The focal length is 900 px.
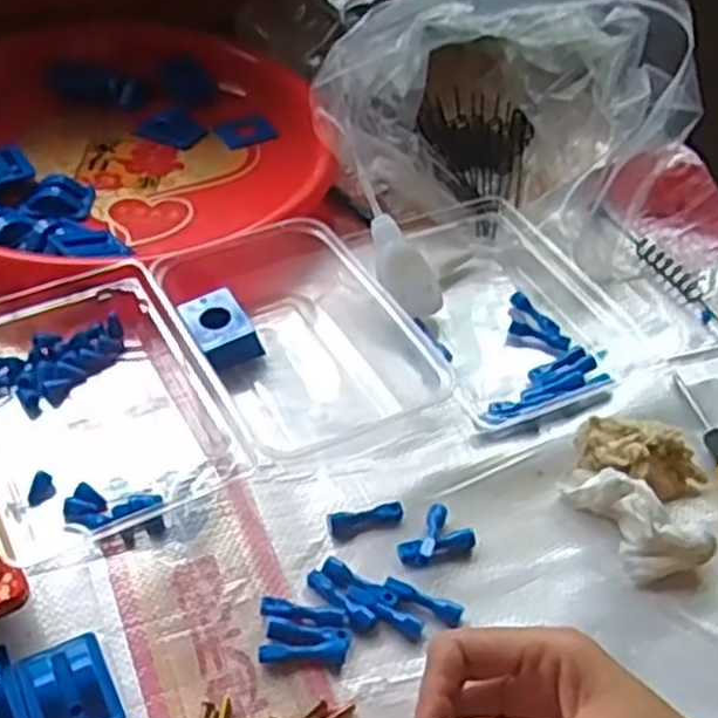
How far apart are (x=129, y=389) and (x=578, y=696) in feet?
0.934

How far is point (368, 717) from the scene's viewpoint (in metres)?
0.364

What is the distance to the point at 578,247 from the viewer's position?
57.7 centimetres

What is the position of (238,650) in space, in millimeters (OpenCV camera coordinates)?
(-52, 125, 380)

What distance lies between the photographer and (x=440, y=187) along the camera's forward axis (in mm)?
619

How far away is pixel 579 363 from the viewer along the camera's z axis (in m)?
0.511

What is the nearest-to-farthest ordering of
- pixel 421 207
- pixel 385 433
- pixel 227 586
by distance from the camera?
pixel 227 586, pixel 385 433, pixel 421 207

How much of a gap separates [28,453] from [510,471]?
24.6cm

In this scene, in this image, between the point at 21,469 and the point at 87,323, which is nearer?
the point at 21,469

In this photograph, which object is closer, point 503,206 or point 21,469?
point 21,469

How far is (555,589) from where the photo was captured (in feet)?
1.368

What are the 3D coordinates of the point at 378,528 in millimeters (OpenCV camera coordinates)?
(10, 82, 432)

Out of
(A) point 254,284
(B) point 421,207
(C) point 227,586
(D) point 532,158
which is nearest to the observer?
(C) point 227,586

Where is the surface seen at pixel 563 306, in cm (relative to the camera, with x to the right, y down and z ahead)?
(12.4, -3.2, 55.1)

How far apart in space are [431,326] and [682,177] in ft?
0.785

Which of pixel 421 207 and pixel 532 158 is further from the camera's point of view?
pixel 532 158

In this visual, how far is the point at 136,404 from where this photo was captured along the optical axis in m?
0.477

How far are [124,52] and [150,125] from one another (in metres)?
0.089

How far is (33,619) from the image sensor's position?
0.384m

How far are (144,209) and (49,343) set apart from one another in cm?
14.7

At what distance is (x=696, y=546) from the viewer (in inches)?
16.52

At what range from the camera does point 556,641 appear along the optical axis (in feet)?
1.059

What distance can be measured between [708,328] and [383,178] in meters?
0.234
